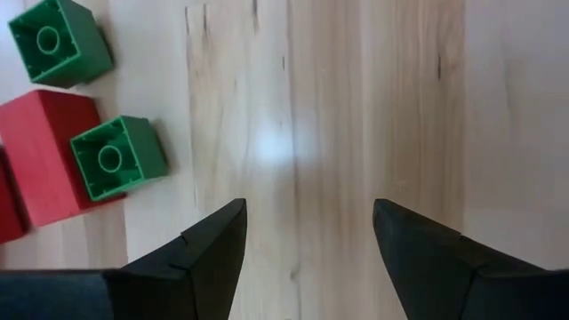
- How far are you from the green plastic brick seen at (62,47)? Measure from the fingertips.
A) 5.7 inches
B) 1.0 inches
C) 3.1 inches
D) 1.7 inches
- A
